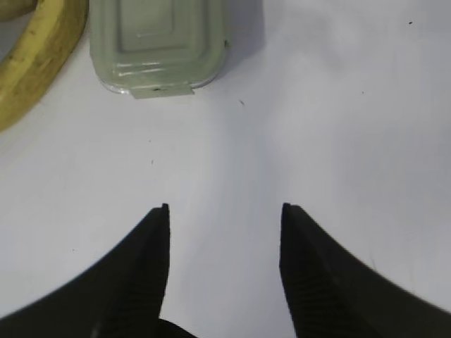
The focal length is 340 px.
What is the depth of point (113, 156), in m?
0.313
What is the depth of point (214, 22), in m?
0.251
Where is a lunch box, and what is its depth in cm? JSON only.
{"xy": [158, 42], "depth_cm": 25.2}
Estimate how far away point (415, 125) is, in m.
0.285
